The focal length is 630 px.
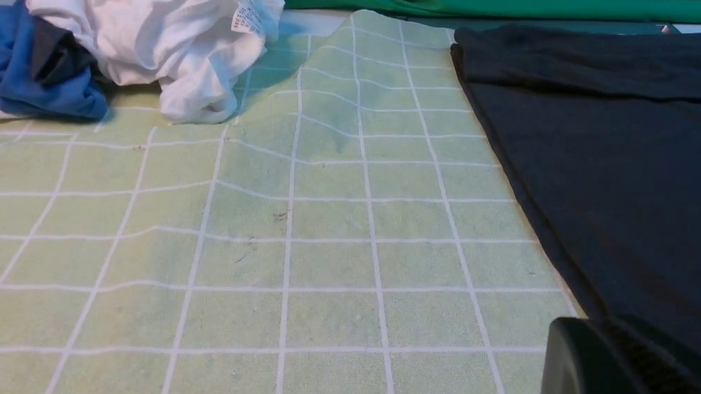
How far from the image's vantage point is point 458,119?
0.43m

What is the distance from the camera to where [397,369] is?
0.26 metres

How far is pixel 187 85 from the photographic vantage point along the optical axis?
15.36 inches

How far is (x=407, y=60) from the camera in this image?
1.649 feet

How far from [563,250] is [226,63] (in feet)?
0.80

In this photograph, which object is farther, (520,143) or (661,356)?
(520,143)

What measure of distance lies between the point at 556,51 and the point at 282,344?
37.5cm

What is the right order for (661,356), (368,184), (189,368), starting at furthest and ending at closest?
(368,184) → (189,368) → (661,356)

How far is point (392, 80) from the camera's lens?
18.59 inches

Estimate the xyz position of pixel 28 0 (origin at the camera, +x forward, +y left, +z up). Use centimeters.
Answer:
(40.6, 20.5, 12.5)

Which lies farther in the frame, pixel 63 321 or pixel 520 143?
pixel 520 143

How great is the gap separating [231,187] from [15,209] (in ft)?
0.37

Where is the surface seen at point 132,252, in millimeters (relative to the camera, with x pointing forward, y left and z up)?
(302, 104, -27)

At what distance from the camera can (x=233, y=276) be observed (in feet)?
0.96

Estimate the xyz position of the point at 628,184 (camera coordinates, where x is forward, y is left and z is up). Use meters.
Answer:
(0.384, -0.170, 0.007)

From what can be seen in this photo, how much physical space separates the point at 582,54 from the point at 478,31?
0.10 m

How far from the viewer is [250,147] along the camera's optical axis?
36.1 centimetres

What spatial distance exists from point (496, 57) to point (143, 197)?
31.2 cm

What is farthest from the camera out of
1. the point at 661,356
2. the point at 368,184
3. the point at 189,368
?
the point at 368,184

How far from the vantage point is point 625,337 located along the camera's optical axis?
10.4cm

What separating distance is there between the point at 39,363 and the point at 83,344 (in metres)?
0.02

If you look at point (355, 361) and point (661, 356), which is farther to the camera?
point (355, 361)

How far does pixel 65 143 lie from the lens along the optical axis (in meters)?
0.38
